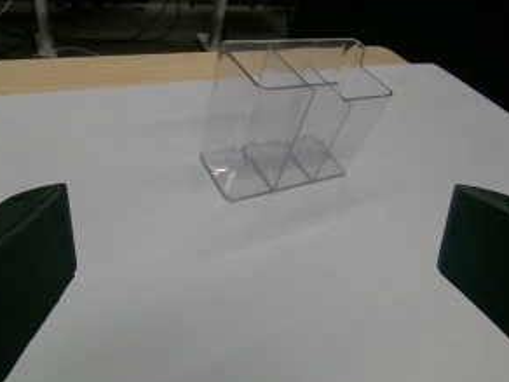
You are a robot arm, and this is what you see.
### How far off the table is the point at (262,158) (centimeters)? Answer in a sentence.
It's 4.0 cm up.

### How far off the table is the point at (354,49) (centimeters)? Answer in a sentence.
It's 9.5 cm up.

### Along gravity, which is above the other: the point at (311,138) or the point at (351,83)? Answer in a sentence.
It's the point at (351,83).

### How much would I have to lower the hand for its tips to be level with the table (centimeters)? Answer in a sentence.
I'd estimate 13.5 cm.

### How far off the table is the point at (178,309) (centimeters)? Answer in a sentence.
It's 0.0 cm up.

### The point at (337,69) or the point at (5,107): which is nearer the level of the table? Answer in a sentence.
The point at (5,107) is lower.

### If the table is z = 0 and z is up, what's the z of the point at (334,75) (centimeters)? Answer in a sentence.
Its height is 7.5 cm.

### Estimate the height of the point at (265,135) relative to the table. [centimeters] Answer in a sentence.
Its height is 6.2 cm.

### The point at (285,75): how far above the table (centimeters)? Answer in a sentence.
It's 7.6 cm up.

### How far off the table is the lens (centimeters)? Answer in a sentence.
It's 21.3 cm up.

